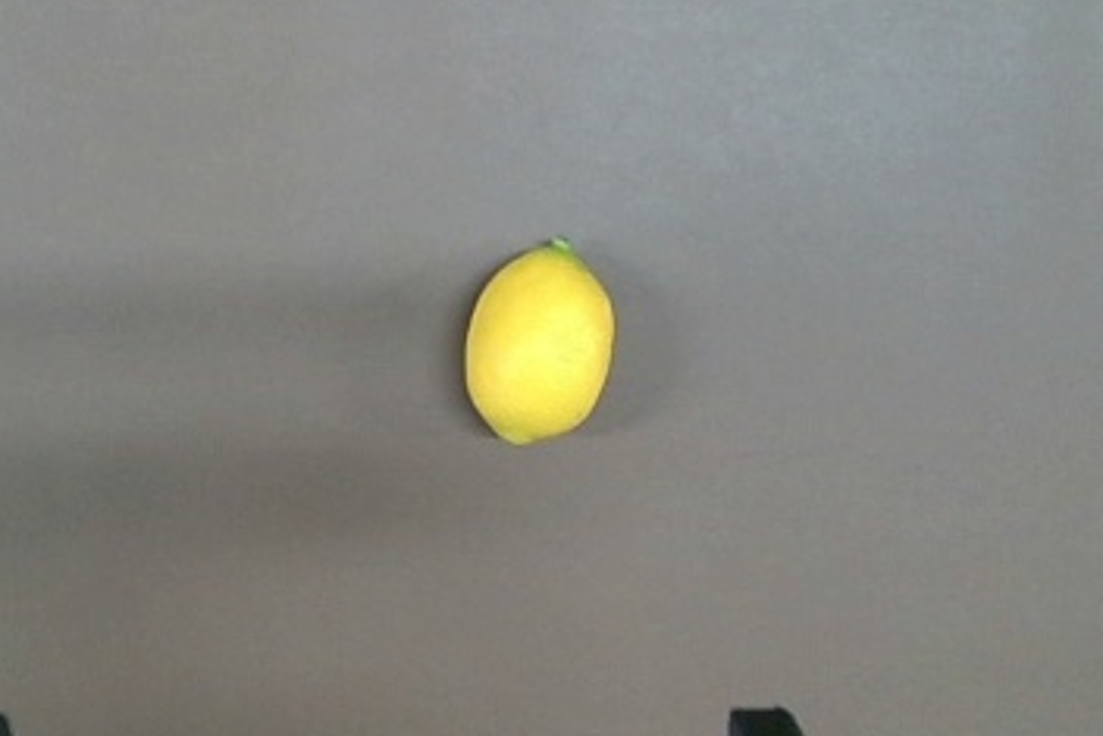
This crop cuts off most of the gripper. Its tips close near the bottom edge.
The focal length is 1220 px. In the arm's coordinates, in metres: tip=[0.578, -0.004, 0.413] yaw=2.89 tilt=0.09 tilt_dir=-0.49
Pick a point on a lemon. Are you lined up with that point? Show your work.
Lemon: at (543, 327)
Spot straight below the gripper: (499, 346)
Offset right in the picture ≈ 0.019 m
Offset up in the picture ≈ 0.009 m
Picture right, in the arm's axes = (cos(yaw), sin(yaw)) = (cos(2.89), sin(2.89)) = (-0.969, 0.249)
Picture up, in the arm's axes = (-sin(yaw), cos(yaw)) = (-0.249, -0.969)
Move = offset right × picture right + offset up × picture up = 0.019 × (-0.969, 0.249) + 0.009 × (-0.249, -0.969) = (-0.021, -0.004) m
Target = tip + move = (0.578, -0.004) + (-0.021, -0.004) = (0.557, -0.008) m
Distance to move = √((-0.021)² + (-0.004)²) = 0.021 m
Lined up (within 0.02 m)? 0.021 ≥ 0.02, so no
